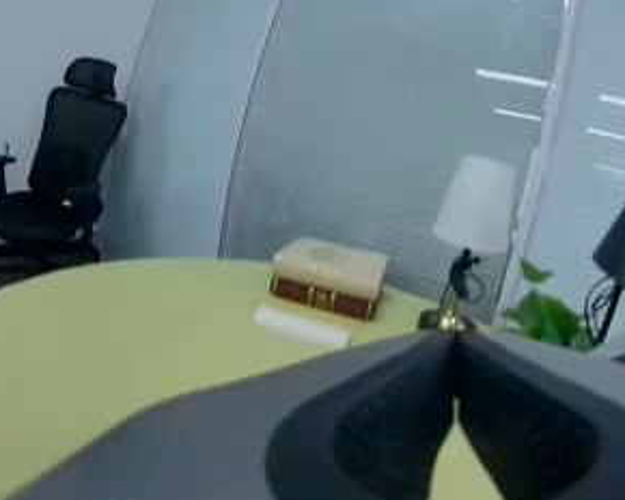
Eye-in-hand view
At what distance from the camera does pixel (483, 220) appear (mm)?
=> 544 millimetres
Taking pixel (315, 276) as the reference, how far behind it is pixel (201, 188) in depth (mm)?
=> 792 millimetres
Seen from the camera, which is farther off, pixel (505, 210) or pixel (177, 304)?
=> pixel (177, 304)
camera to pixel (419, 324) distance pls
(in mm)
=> 680 millimetres
